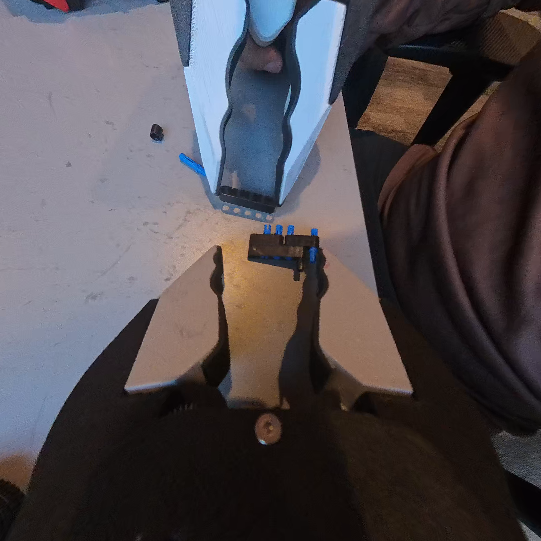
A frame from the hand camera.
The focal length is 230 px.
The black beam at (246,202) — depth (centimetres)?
Close to 15.4 centimetres.

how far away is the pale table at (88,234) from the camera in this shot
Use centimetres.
Its depth is about 14.2 centimetres.

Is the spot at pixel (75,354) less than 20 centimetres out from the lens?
Yes.

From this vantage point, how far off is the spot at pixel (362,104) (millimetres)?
Somewhere near 829 millimetres.

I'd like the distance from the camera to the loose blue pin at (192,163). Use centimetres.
Roughly 16.3 centimetres from the viewpoint.

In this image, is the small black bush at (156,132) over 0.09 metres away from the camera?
Yes.

